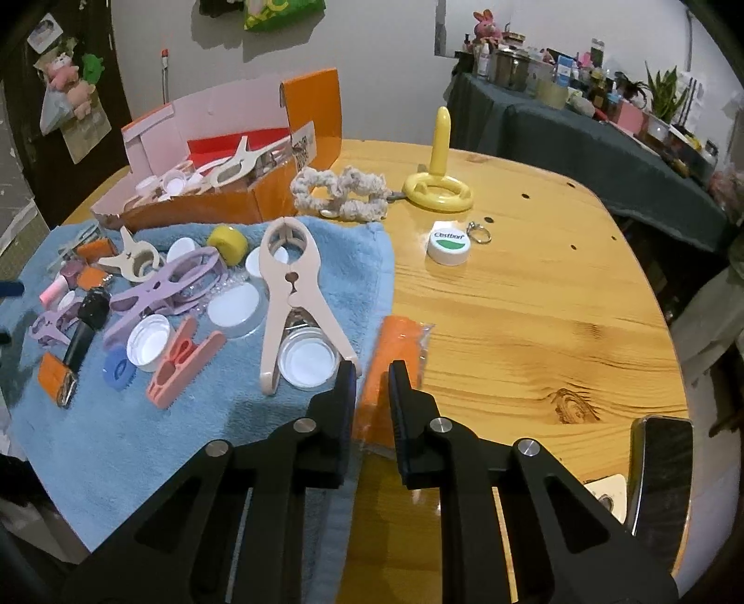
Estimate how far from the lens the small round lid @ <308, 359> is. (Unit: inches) It's roughly 5.5 inches from the lens.
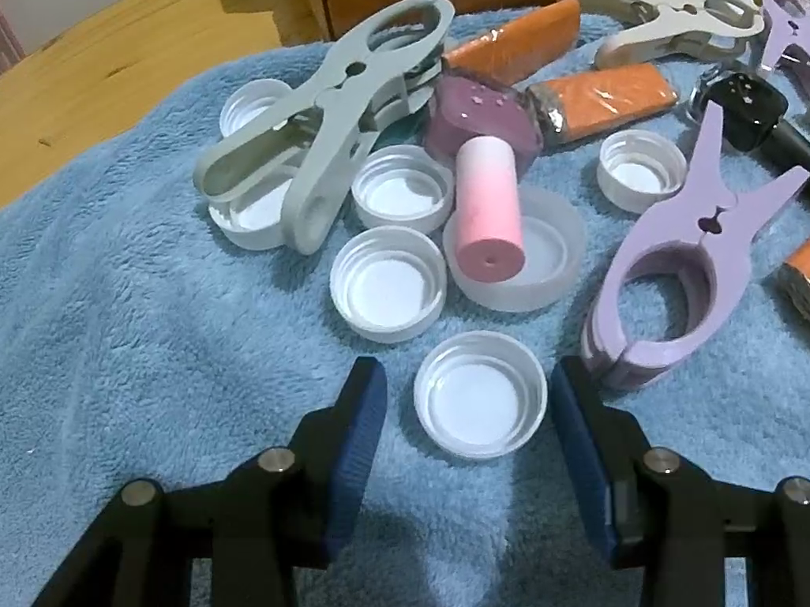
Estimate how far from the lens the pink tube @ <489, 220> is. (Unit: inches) It's roughly 4.6 inches from the lens.
